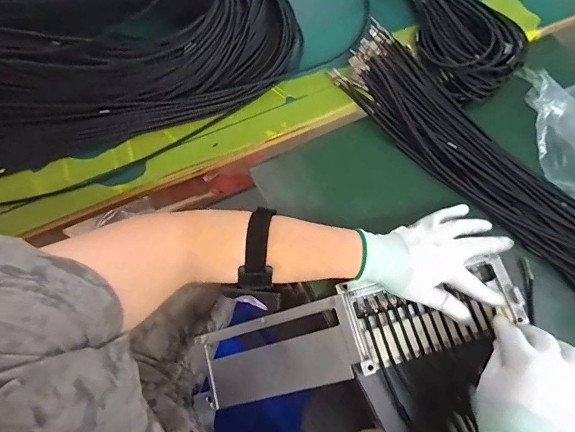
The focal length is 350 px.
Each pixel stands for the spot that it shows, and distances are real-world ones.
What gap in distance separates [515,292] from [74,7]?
0.65 metres

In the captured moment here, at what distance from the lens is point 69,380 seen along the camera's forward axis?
20.0 centimetres

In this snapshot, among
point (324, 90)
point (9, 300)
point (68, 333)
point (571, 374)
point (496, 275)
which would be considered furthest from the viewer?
point (324, 90)

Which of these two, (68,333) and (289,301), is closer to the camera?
(68,333)

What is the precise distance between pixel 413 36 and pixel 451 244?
299mm

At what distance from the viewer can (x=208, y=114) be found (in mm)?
458

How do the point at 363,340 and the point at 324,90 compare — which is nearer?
the point at 363,340

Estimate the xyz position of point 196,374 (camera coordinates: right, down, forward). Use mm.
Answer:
(-138, 240, 536)

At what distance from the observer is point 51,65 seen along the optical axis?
16.70 inches

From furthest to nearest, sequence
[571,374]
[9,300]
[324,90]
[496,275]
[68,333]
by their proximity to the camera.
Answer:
1. [324,90]
2. [496,275]
3. [571,374]
4. [68,333]
5. [9,300]

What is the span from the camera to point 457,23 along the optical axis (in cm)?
49.1

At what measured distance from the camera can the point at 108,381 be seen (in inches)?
8.96

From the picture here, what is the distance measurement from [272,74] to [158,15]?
0.15 m

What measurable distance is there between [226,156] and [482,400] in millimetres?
379

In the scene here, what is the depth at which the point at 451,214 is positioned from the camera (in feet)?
1.40

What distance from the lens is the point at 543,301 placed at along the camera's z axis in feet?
1.36

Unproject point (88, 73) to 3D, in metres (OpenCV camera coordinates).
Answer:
(-0.237, -0.170, 0.423)

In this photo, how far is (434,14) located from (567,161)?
0.27 meters

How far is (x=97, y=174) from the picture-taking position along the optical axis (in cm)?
43.5

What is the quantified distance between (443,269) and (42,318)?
0.36 metres

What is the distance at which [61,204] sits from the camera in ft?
1.39

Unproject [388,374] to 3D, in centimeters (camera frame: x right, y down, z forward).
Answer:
(11.0, 17.2, 38.6)
